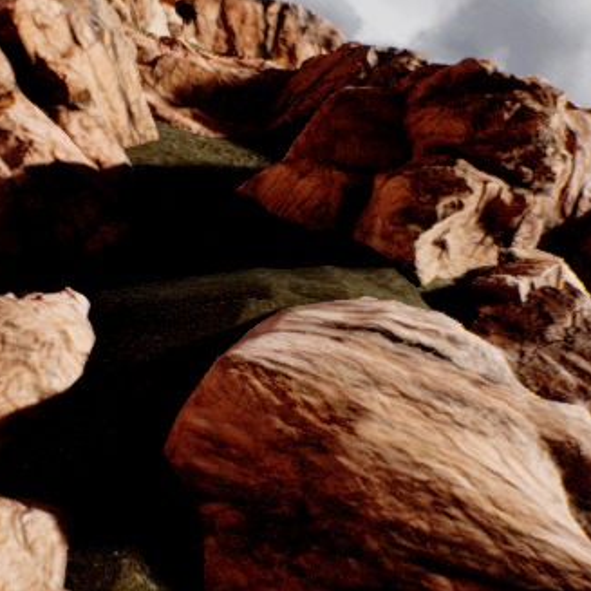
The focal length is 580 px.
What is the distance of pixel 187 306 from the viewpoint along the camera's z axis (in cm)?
1203

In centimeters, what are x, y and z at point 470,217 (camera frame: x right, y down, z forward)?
(522, -239, 1792)

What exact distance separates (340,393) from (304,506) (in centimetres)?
162

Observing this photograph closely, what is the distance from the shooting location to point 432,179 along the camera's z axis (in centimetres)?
1705

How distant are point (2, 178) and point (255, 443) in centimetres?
1694

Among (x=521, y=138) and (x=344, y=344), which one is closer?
(x=344, y=344)

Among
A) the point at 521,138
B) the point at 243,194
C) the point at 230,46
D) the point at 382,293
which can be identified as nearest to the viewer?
the point at 382,293

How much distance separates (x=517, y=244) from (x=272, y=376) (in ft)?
49.0

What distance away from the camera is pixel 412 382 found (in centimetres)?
795

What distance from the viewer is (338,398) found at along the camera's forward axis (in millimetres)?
7081

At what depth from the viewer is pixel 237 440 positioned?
663 centimetres

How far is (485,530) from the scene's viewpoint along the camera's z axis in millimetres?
5770

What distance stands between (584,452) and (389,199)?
35.7ft

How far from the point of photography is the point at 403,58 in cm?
4223

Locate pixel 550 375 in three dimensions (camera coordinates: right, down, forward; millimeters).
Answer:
(5174, 1604, 12451)

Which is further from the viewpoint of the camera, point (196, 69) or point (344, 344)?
point (196, 69)

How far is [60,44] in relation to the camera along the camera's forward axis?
2580cm

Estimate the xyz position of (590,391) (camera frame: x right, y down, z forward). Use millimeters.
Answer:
(5866, 1898, 12279)

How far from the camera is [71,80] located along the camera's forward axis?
25.6 metres

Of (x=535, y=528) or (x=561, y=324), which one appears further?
(x=561, y=324)

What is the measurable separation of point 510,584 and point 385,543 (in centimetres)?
110

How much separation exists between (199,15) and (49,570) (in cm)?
7052

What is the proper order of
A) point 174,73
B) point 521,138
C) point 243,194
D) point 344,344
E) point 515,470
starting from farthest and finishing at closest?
point 174,73
point 243,194
point 521,138
point 344,344
point 515,470
